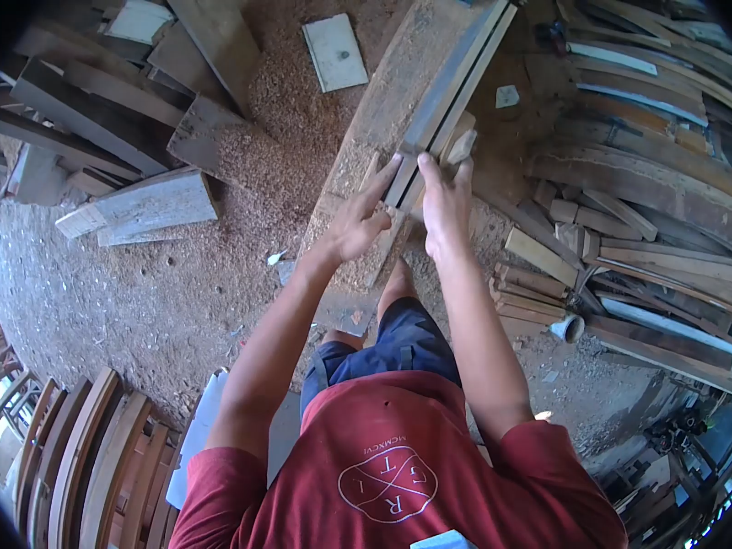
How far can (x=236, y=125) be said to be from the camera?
809 millimetres

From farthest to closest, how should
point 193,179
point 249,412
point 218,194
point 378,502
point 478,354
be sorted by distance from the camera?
point 218,194 → point 193,179 → point 478,354 → point 249,412 → point 378,502

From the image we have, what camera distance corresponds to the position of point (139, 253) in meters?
1.139

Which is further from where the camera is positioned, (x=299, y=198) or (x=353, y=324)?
(x=299, y=198)

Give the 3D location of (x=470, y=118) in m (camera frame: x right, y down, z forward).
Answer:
(0.159, -0.242, 0.367)

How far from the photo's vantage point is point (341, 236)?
378 mm

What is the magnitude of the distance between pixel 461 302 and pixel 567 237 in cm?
127.2

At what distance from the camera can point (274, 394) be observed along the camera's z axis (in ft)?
1.108

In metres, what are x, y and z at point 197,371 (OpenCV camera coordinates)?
(-1.012, 0.567, 1.394)

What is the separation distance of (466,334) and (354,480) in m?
0.223

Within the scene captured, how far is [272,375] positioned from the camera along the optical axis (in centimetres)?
33.3

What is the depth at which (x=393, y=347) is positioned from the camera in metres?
0.594

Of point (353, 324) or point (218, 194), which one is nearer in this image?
point (353, 324)

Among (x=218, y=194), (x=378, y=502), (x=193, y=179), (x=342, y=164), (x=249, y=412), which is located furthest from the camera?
(x=218, y=194)

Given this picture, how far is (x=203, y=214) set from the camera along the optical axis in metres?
1.020

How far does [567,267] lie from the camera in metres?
1.311

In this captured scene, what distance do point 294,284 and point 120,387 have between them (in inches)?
87.89

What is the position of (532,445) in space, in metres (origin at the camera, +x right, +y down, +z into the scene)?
(0.189, 0.194, 0.237)

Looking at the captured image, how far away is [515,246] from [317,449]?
1.341 meters

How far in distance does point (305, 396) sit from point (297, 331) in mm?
310

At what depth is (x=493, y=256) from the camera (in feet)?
4.291

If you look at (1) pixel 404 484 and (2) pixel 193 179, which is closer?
(1) pixel 404 484

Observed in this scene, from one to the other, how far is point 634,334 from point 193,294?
2.442 m
